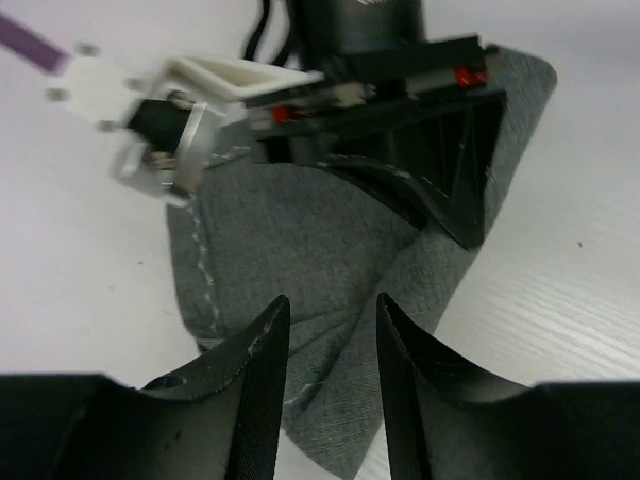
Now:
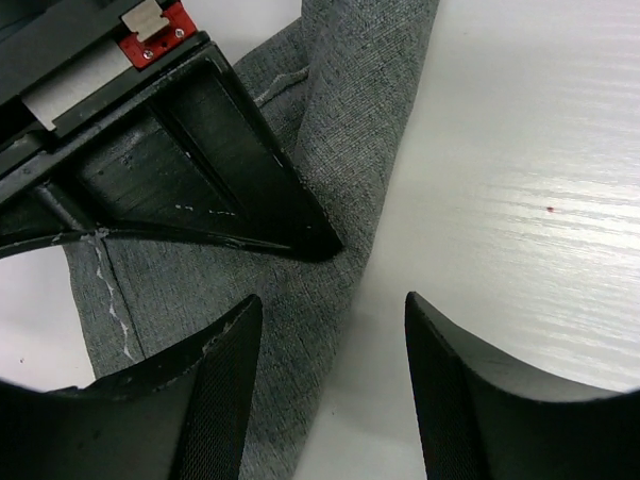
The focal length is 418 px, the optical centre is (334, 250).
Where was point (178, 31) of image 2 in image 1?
moved
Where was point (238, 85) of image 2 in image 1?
moved
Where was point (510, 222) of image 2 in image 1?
[552, 250]
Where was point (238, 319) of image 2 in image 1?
on the gripper
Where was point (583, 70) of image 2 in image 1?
[618, 170]
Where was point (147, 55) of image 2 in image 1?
moved
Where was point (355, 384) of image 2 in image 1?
hidden
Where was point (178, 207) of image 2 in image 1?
moved
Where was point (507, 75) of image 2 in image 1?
[570, 159]
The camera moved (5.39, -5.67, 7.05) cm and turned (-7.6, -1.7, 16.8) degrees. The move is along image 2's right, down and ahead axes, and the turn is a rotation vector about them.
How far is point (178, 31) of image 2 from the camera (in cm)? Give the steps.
Same point in image 1: it moved, so can't triangulate
Depth ≈ 10.8 cm
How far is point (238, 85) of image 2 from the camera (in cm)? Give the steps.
Same point in image 1: it moved, so can't triangulate
Depth ≈ 11.7 cm
